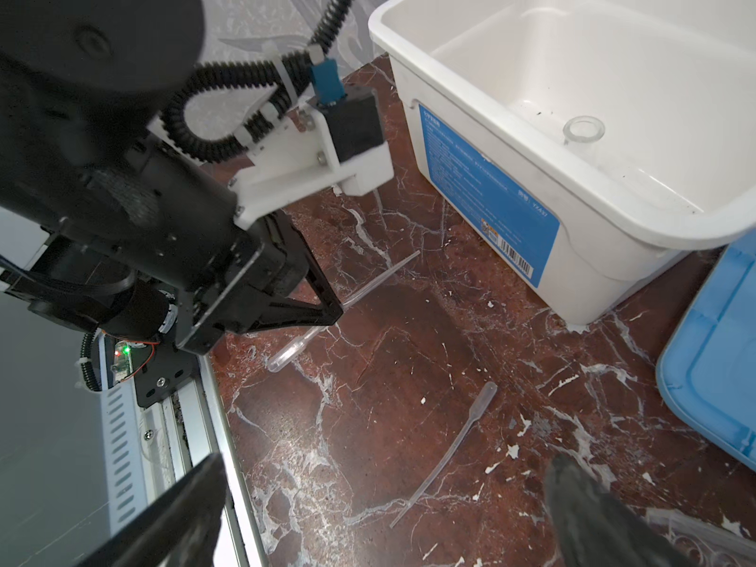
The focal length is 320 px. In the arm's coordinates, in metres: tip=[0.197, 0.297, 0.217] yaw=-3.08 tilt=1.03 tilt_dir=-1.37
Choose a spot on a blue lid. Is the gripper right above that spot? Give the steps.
Blue lid: pixel (751, 370)
Going straight down, the gripper lands at: (432, 482)
Offset right in the picture ≈ 0.259 m
Offset up in the picture ≈ 0.068 m
Picture right, in the arm's axes = (cos(yaw), sin(yaw)) = (cos(-3.08), sin(-3.08)) = (-0.998, -0.062)
Picture up, in the arm's axes = (-sin(yaw), cos(yaw)) = (0.062, -0.998)
Move = offset right · picture right + offset up · picture up = 0.259 · (-0.998, -0.062) + 0.068 · (0.062, -0.998) = (-0.254, -0.084) m
Target = tip + move = (0.197, 0.297) + (-0.254, -0.084) = (-0.057, 0.213) m
Distance to move = √((-0.254)² + (-0.084)²) = 0.268 m
Lined up (within 0.02 m)? 0.268 ≥ 0.02, so no
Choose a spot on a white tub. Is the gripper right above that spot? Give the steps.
White tub: pixel (713, 83)
Going straight down, the gripper lands at: (432, 482)
Offset right in the picture ≈ 0.273 m
Offset up in the picture ≈ 0.273 m
Picture right, in the arm's axes = (cos(yaw), sin(yaw)) = (cos(-3.08), sin(-3.08)) = (-0.998, -0.062)
Picture up, in the arm's axes = (-sin(yaw), cos(yaw)) = (0.062, -0.998)
Move = offset right · picture right + offset up · picture up = 0.273 · (-0.998, -0.062) + 0.273 · (0.062, -0.998) = (-0.256, -0.289) m
Target = tip + move = (0.197, 0.297) + (-0.256, -0.289) = (-0.059, 0.008) m
Distance to move = √((-0.256)² + (-0.289)²) = 0.386 m
Lined up (within 0.02 m)? 0.386 ≥ 0.02, so no
